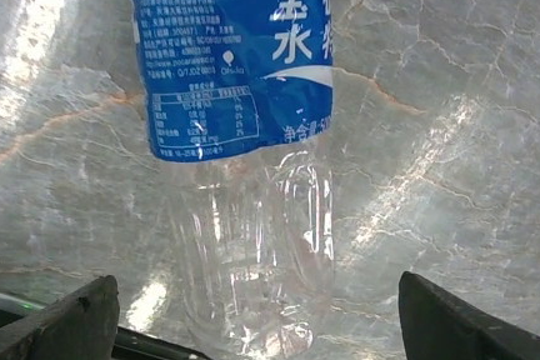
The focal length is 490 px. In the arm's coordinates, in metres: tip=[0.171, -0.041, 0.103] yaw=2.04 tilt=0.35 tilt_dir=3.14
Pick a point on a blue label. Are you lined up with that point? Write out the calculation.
Blue label: at (233, 16)
Spot straight below the gripper: (225, 161)
Error right in the picture ≈ 0.000 m
Error up in the picture ≈ 0.072 m
Picture right, in the arm's axes = (cos(yaw), sin(yaw)) = (cos(2.04), sin(2.04)) = (-0.452, 0.892)
Picture up, in the arm's axes = (-sin(yaw), cos(yaw)) = (-0.892, -0.452)
Move = error right * picture right + error up * picture up = 0.000 * (-0.452, 0.892) + 0.072 * (-0.892, -0.452) = (-0.064, -0.033) m
New position = tip + move = (0.171, -0.041) + (-0.064, -0.033) = (0.107, -0.074) m
Length of the move = sqrt((-0.064)^2 + (-0.033)^2) = 0.072 m
Lined up (within 0.02 m)? 0.072 >= 0.02, so no
